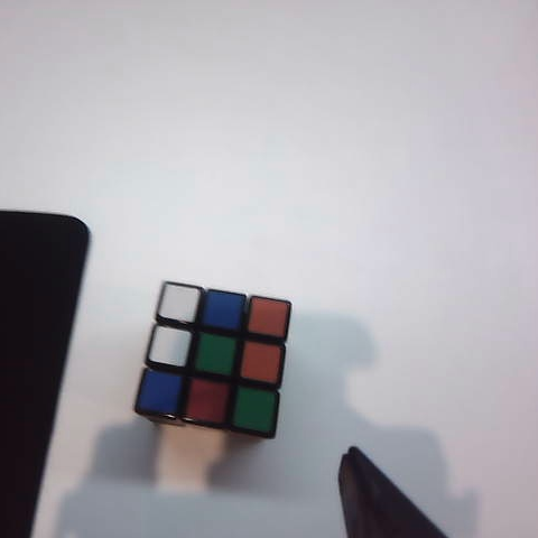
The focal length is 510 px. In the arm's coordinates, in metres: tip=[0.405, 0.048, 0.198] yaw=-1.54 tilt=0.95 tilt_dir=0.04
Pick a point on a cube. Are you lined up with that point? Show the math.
Cube: pixel (215, 360)
Going straight down, the gripper lands at: (191, 476)
Offset right in the image ≈ 0.011 m
Offset up in the image ≈ 0.043 m
Image right, in the arm's axes = (cos(yaw), sin(yaw)) = (cos(-1.54), sin(-1.54)) = (0.031, -1.000)
Image up, in the arm's axes = (-sin(yaw), cos(yaw)) = (1.000, 0.031)
Move = offset right × image right + offset up × image up = 0.011 × (0.031, -1.000) + 0.043 × (1.000, 0.031) = (0.043, -0.010) m
New position = tip + move = (0.405, 0.048) + (0.043, -0.010) = (0.448, 0.038) m
Distance to move = √(0.043² + (-0.010)²) = 0.044 m
Lined up (within 0.02 m)? 0.044 ≥ 0.02, so no
